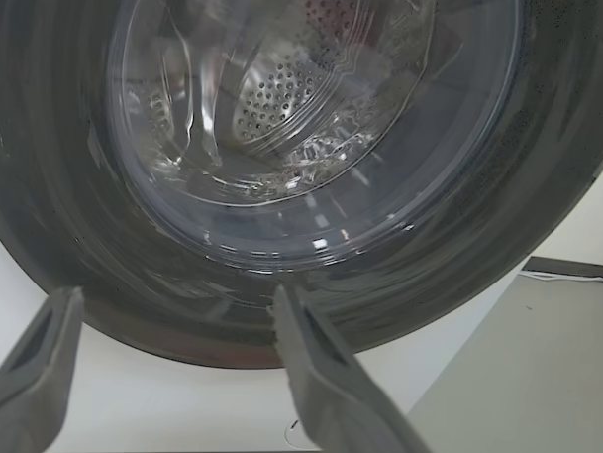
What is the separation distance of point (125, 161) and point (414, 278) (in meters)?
0.271

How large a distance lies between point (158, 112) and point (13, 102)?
108 mm

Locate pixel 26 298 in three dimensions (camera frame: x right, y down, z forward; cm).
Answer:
(-22.7, 6.1, 36.0)

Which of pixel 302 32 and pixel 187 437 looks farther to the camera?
pixel 187 437

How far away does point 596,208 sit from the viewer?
1.213 meters

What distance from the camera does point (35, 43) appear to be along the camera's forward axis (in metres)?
0.254

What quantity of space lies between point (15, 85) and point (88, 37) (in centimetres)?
5.5

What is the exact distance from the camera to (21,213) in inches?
11.63

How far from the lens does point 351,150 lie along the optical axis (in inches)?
17.18

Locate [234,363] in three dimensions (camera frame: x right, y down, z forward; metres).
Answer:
(-0.061, 0.125, 0.435)

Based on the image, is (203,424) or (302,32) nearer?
(302,32)

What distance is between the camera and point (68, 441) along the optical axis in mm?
482

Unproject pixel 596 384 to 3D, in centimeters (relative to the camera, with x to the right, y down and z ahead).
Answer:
(53.3, 29.2, 101.4)

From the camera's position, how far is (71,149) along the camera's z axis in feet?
0.987

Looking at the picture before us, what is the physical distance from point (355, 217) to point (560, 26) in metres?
0.196

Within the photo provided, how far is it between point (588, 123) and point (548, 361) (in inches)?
28.66

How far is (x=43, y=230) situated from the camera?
1.017 ft

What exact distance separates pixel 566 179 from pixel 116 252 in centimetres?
36.6

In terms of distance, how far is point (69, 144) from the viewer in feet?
0.979

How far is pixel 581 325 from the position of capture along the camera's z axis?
3.860 feet
